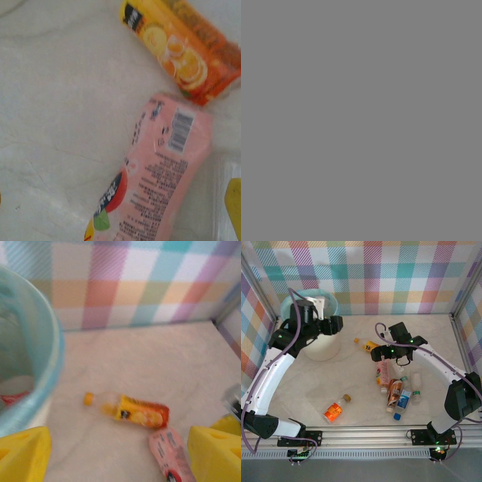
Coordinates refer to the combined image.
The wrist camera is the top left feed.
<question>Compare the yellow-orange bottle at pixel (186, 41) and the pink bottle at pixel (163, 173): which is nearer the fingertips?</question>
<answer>Should be the pink bottle.</answer>
